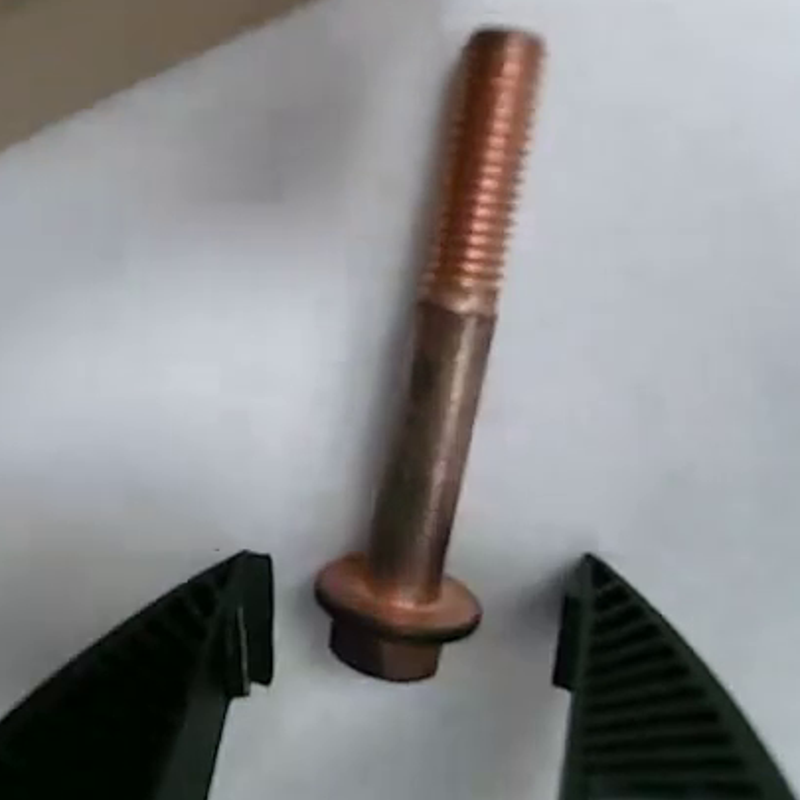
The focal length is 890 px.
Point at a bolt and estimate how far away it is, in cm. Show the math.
Pixel: (457, 360)
Opposite edges: (389, 680), (457, 68)
Span in pixels = √((457 - 389)² + (680 - 68)²) = 616 px
True span ≈ 8.5 cm
Distance = focal length · true span / span in pixels = 890 · 8.5 / 616 = 12.3 cm
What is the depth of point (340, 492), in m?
0.133
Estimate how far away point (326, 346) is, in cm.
12.8
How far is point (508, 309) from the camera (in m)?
0.126
